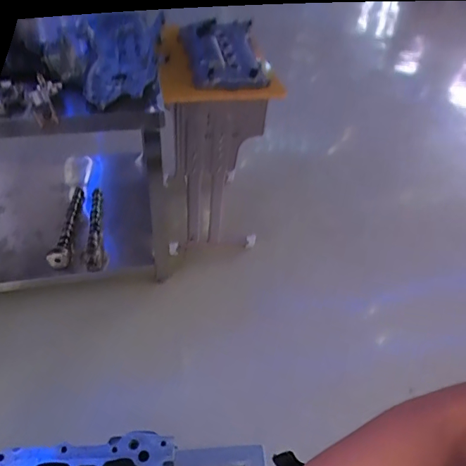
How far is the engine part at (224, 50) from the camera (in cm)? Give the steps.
Edge pixels: (180, 28), (268, 84)
Real size ≈ 35.4 cm
Apparent size = √((268 − 180)² + (84 − 28)²) = 104 px
Focal length ≈ 460 px
Distance = focal length × real size / apparent size = 460 × 35.4 / 104 = 156.6 cm
